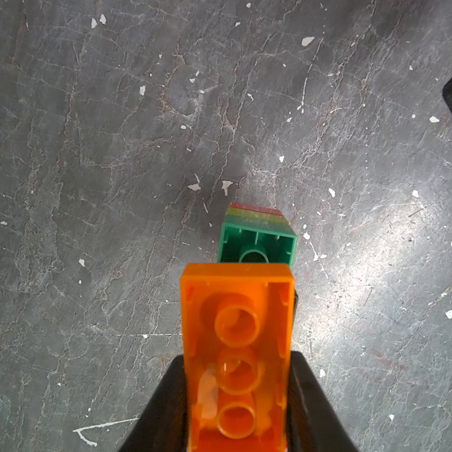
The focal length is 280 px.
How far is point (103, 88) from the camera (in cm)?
20.7
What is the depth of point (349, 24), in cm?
19.4
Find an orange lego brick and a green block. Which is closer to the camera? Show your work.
Orange lego brick: pixel (236, 297), depth ~ 8.0 cm
Green block: pixel (256, 240), depth ~ 11.9 cm
Compare the depths: 8.0 < 11.9
Answer: orange lego brick
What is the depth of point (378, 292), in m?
0.22
